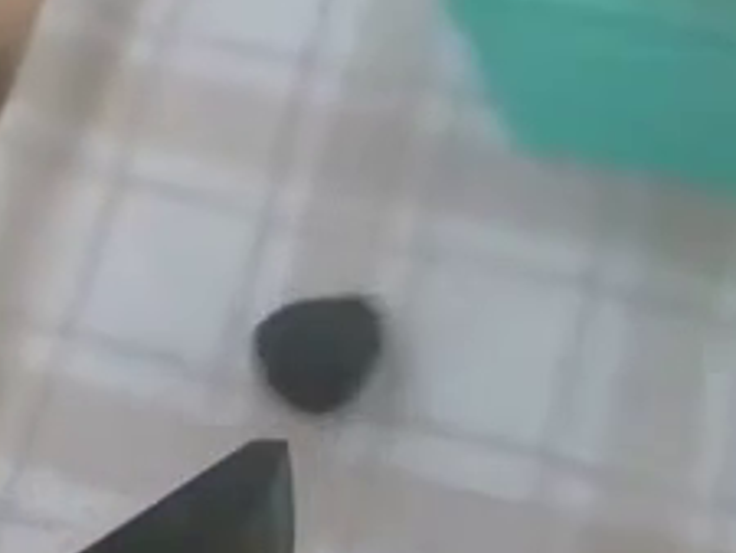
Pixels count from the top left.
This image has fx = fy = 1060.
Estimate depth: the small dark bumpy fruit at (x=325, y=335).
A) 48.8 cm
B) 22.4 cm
B)
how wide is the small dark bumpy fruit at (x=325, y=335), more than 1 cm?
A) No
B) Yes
B)
